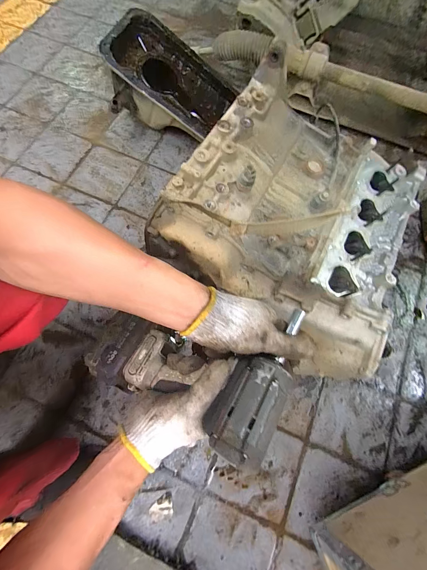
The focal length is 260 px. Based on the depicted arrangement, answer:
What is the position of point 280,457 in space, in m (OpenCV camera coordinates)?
(0.129, 0.334, 0.510)

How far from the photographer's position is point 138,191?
2.282 ft

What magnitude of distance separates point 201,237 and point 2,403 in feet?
1.732

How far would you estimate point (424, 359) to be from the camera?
0.562 metres

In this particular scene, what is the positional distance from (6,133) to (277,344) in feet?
3.074

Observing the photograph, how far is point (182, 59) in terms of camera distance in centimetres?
69.4

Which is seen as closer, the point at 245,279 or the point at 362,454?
the point at 245,279

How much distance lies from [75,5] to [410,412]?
5.230 feet

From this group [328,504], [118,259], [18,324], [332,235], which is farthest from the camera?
[328,504]

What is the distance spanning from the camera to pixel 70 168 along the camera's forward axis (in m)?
0.713

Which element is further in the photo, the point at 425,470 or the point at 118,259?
the point at 425,470

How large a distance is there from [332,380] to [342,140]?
0.471 meters

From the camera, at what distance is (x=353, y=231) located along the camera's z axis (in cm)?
43.7

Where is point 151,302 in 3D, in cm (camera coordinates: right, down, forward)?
(-6.6, 1.8, 28.4)

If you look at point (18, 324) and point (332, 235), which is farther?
point (332, 235)

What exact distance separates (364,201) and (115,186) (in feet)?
1.919

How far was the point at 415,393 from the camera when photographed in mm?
543

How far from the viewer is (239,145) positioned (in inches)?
16.69

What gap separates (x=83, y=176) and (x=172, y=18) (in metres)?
0.735

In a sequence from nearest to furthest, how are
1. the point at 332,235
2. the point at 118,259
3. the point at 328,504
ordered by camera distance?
the point at 118,259 < the point at 332,235 < the point at 328,504

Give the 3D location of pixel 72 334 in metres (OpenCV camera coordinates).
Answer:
(-0.308, 0.107, 0.576)

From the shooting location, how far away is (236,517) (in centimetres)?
47.9

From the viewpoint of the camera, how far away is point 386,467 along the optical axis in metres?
0.501
